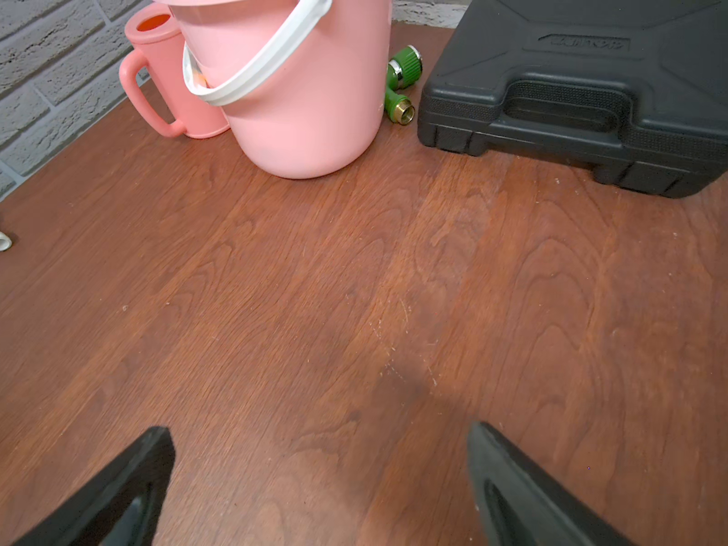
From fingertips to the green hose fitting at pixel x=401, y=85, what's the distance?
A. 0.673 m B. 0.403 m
B.
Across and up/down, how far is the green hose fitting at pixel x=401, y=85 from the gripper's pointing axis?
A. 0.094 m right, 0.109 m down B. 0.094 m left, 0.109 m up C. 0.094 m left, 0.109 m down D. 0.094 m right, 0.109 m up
D.
